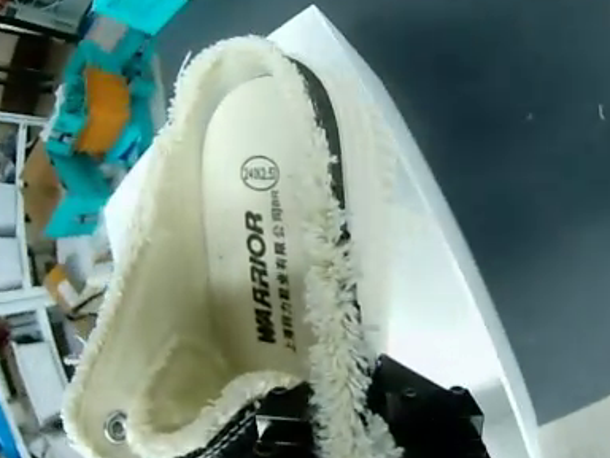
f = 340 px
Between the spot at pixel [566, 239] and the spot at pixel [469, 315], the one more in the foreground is the spot at pixel [469, 315].
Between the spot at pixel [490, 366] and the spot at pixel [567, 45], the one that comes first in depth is the spot at pixel [490, 366].
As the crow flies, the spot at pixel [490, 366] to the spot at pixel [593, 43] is 12.6 inches.
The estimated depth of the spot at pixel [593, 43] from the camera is 7.8 inches.
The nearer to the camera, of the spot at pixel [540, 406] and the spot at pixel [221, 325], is the spot at pixel [221, 325].
